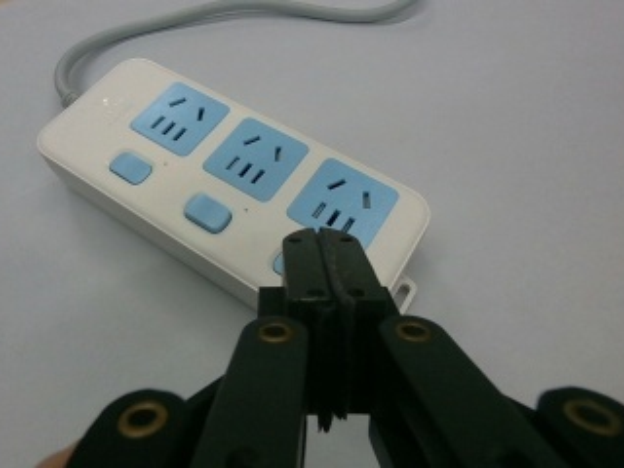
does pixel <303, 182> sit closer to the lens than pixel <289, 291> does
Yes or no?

no

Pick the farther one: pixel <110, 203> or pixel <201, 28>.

pixel <201, 28>

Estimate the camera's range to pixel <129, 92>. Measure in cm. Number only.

19.3

